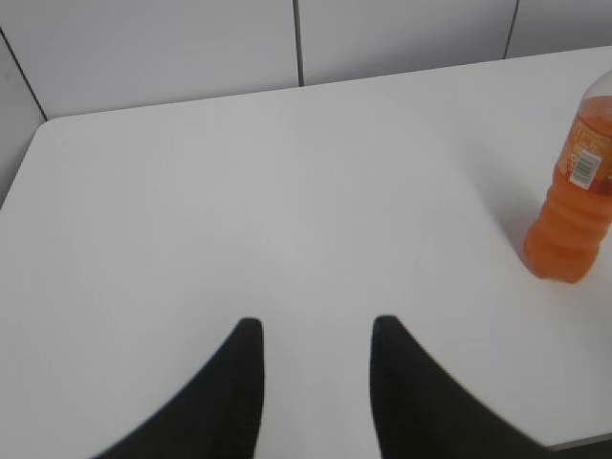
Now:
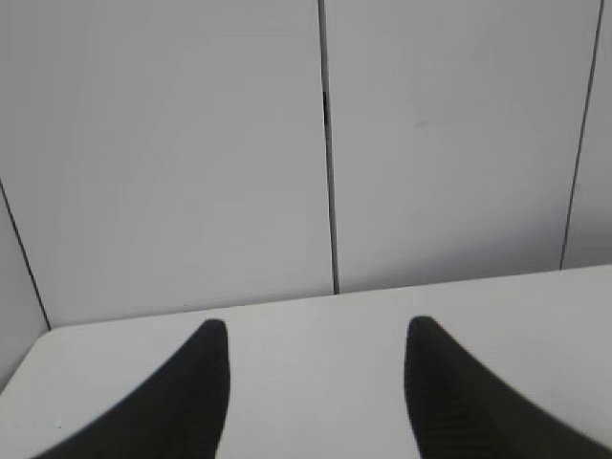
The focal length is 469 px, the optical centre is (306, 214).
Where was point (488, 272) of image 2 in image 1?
[438, 60]
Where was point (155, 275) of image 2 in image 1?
[135, 67]
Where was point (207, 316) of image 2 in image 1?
[189, 104]
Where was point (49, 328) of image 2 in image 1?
[45, 119]
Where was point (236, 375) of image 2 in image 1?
[220, 146]
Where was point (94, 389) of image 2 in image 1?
[101, 160]
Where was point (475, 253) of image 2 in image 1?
[428, 42]
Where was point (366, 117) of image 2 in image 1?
out of view
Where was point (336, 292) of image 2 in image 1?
[301, 82]
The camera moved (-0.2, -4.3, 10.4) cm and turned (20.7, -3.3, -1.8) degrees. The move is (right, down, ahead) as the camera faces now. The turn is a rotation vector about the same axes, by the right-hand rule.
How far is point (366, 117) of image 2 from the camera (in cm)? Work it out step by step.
In image 1: out of view, so can't triangulate
Depth ≈ 58.9 cm
